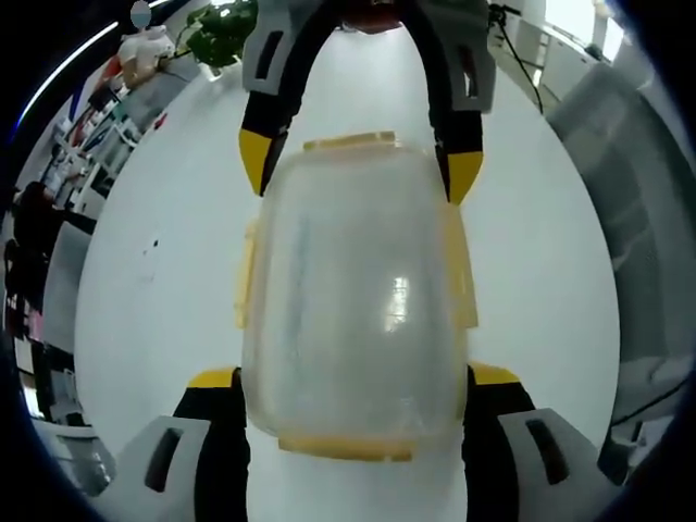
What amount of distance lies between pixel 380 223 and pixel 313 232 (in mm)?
53

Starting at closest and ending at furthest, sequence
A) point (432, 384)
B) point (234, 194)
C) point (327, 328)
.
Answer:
point (432, 384) < point (327, 328) < point (234, 194)

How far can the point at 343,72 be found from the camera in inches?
12.37

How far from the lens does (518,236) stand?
16.8 centimetres

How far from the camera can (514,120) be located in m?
0.22

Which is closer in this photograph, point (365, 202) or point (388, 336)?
point (388, 336)

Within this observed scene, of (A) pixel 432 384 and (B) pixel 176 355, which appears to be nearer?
(A) pixel 432 384

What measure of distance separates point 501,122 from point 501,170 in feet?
0.33

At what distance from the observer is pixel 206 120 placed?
355 millimetres

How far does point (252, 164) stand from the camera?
11.7cm

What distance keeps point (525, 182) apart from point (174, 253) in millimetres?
421

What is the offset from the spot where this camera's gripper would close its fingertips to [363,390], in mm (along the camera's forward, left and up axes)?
(4, -9, -30)

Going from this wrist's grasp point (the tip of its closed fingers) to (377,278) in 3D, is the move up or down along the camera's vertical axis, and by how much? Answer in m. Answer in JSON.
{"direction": "up", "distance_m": 0.039}

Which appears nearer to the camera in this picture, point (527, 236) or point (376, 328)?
point (376, 328)

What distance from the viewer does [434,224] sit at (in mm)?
169

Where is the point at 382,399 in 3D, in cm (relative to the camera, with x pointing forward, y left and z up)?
(12.4, -1.7, -8.5)

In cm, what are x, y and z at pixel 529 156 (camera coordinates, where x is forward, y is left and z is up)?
(19.5, -20.9, 12.7)

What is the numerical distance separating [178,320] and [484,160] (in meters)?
0.38

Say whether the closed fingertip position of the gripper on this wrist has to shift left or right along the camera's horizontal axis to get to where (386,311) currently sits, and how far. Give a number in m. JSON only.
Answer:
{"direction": "right", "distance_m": 0.024}

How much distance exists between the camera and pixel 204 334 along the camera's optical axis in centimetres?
18.6

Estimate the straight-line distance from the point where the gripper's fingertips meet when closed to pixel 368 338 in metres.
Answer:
0.02

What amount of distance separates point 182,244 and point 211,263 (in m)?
0.07

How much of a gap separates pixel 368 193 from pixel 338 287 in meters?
0.08

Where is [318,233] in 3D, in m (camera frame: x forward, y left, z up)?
(0.180, 0.028, 0.023)

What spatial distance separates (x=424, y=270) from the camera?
0.16 meters

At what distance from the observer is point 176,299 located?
0.21 metres

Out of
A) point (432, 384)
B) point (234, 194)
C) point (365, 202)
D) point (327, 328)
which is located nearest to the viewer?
point (432, 384)
